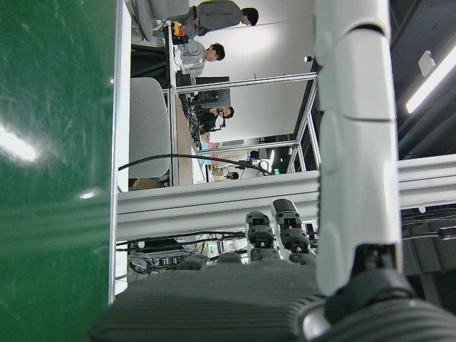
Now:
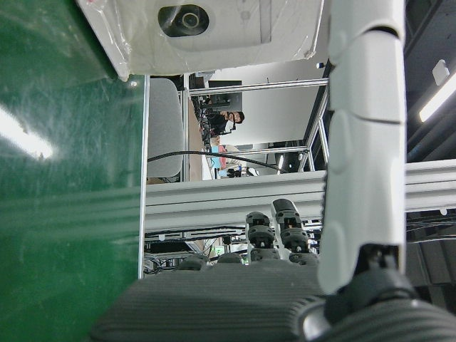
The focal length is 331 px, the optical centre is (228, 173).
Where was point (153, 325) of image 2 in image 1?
on the gripper
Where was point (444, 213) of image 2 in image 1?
[423, 210]
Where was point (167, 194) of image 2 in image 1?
[146, 200]
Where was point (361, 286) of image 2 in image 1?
on the gripper
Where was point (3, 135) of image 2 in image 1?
out of view
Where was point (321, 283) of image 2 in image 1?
on the gripper
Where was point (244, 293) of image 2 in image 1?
on the gripper
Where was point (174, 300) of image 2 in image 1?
on the gripper
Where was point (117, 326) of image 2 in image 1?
on the gripper
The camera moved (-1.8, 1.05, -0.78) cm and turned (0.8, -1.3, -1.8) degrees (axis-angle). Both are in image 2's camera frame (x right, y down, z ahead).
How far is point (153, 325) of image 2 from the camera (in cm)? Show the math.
In image 1: it moves with the camera, so can't triangulate
Estimated depth ~ 7.4 cm
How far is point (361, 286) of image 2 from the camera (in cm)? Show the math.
In image 1: it moves with the camera, so can't triangulate
Estimated depth ~ 6.3 cm
